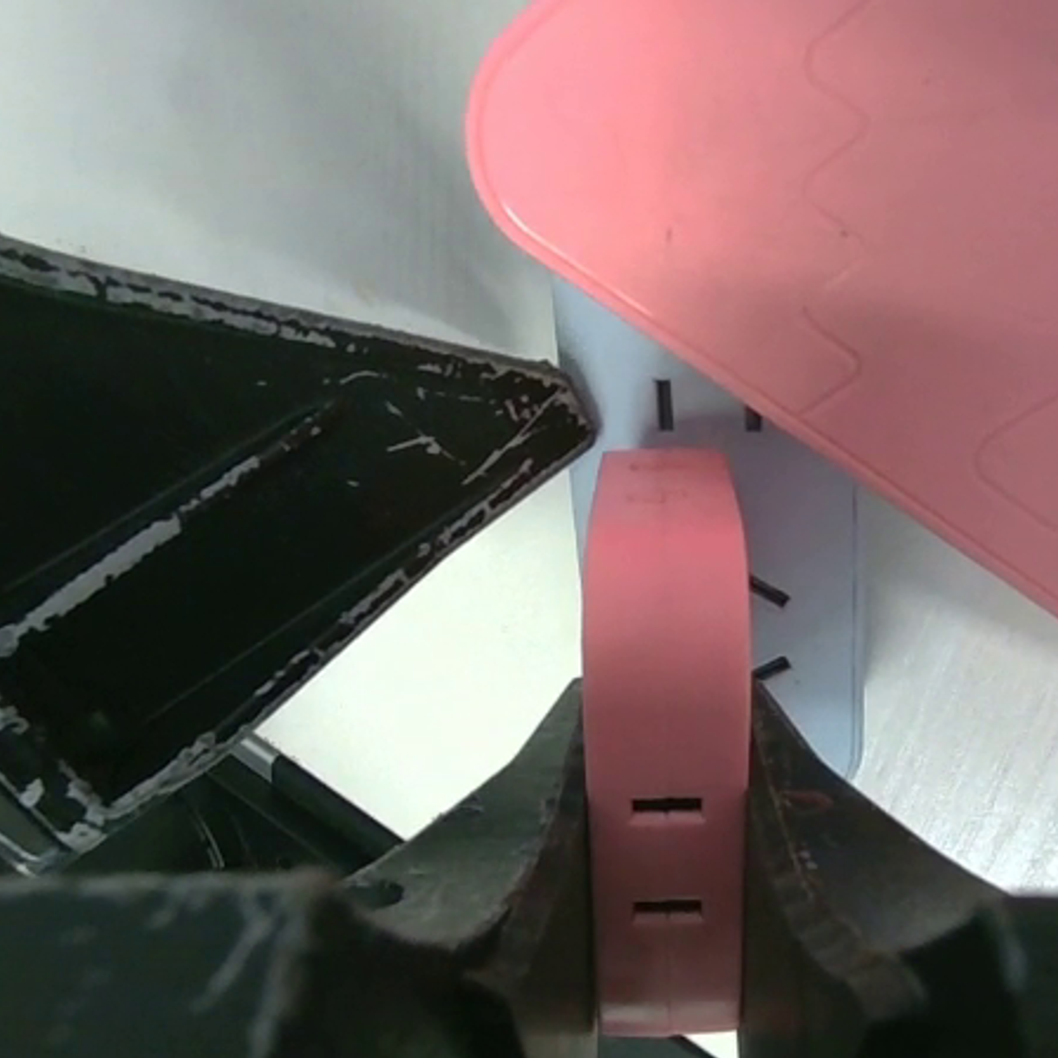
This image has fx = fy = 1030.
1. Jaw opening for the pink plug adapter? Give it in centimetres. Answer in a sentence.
The pink plug adapter measures 1.7 centimeters across.
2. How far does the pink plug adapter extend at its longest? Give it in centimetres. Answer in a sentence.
End to end, the pink plug adapter spans about 6.7 centimeters.
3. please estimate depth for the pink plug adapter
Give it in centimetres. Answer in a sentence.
Along the camera's viewing axis, the pink plug adapter is 10.2 centimeters out.
